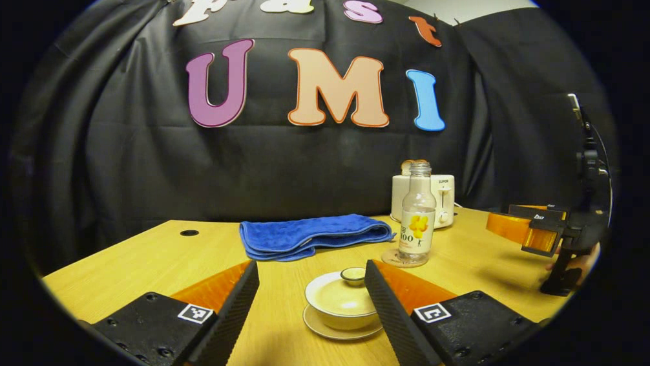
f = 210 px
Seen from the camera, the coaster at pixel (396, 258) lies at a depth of 34 centimeters.
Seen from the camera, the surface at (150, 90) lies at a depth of 46 centimeters.
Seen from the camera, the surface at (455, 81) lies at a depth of 63 centimeters.
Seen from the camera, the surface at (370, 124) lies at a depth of 64 centimeters.
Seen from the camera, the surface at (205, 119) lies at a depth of 54 centimeters.
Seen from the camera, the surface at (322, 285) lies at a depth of 18 centimeters.
